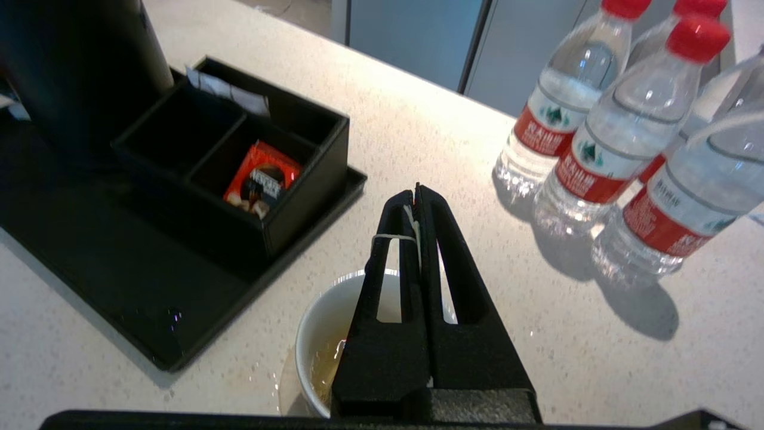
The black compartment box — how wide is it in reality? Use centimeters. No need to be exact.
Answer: 18 centimetres
